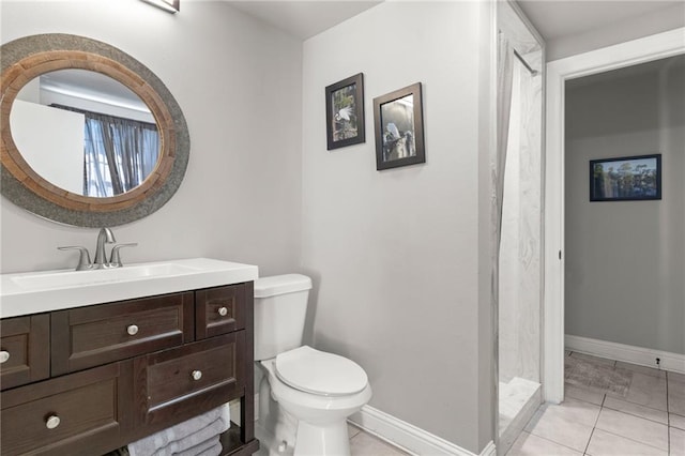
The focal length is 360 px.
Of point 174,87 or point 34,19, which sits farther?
point 174,87

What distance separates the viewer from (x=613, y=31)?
2174 millimetres

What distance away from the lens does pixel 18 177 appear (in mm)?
1396

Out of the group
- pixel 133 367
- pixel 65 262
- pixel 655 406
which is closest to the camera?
pixel 133 367

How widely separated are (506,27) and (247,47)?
1432mm

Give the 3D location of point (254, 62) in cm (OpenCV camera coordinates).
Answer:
(-52, -98, 215)

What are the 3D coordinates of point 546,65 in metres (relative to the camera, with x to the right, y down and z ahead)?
(1.35, -1.07, 2.39)

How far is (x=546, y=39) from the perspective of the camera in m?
2.38

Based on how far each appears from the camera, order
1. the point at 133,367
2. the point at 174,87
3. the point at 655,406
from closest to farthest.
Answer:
the point at 133,367
the point at 174,87
the point at 655,406

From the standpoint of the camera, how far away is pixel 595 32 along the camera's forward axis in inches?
87.7

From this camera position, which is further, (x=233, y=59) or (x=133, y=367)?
(x=233, y=59)

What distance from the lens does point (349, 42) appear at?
2.12 m

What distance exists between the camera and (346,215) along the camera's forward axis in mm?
2148

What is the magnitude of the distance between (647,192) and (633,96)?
797 millimetres

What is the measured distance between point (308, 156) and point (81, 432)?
1.77m

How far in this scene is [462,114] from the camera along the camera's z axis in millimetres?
1648

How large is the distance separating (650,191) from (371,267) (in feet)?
8.21

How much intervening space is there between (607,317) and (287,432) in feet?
9.44

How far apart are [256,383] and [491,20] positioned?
2179mm

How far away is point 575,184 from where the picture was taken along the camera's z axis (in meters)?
3.25

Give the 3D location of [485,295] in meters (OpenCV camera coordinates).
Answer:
(0.66, 0.31, 1.67)

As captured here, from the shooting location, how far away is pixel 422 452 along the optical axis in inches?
70.4
